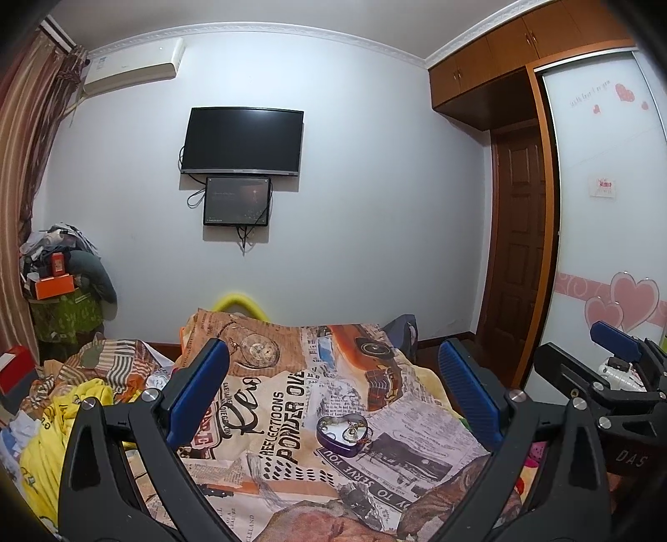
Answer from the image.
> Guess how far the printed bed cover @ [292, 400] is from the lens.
roughly 0.52 meters
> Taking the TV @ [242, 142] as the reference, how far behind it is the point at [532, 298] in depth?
roughly 0.23 meters
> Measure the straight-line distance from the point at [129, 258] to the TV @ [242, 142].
roughly 1.04 meters
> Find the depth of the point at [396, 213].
roughly 1.78 meters
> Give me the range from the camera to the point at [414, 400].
roughly 0.56 meters
